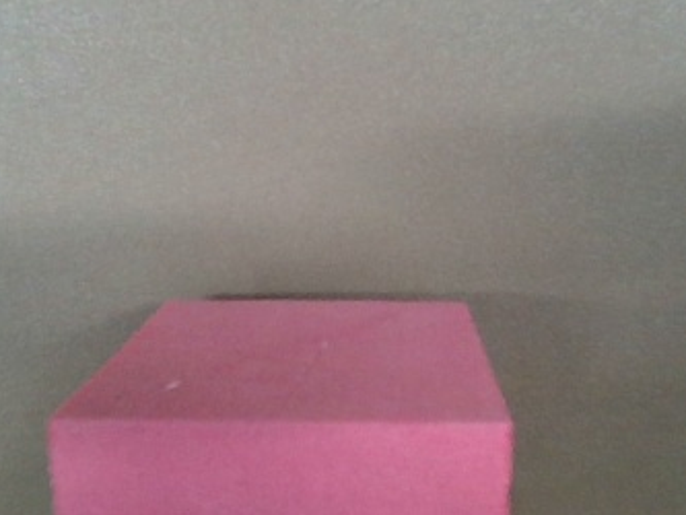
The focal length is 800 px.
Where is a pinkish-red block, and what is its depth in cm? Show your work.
Position in the image: (275, 464)
Endpoints: (54, 484), (512, 447)
Apparent size = √((512 - 54)² + (484 - 447)²) = 459 px
Actual size ≈ 6.0 cm
Depth = focal length × actual size / apparent size = 800 × 6.0 / 459 = 10.5 cm
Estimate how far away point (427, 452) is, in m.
0.10
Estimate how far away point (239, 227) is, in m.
0.17
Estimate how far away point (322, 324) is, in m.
0.14
